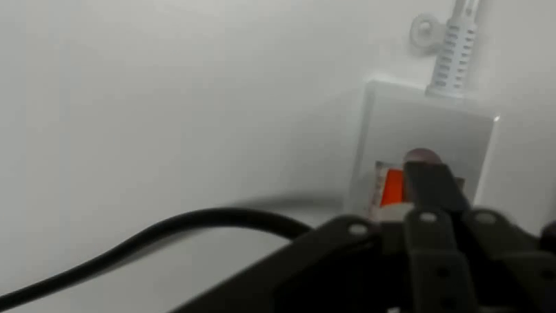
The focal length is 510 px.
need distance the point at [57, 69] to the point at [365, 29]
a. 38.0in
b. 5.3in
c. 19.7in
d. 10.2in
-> b. 5.3in
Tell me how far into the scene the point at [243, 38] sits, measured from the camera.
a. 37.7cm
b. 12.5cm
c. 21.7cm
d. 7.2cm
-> c. 21.7cm
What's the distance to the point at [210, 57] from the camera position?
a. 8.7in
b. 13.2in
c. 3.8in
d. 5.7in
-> a. 8.7in
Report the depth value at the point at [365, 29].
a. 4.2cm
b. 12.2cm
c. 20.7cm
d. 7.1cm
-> c. 20.7cm
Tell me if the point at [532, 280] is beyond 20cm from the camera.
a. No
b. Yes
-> a. No
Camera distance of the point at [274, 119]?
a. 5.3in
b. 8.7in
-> b. 8.7in
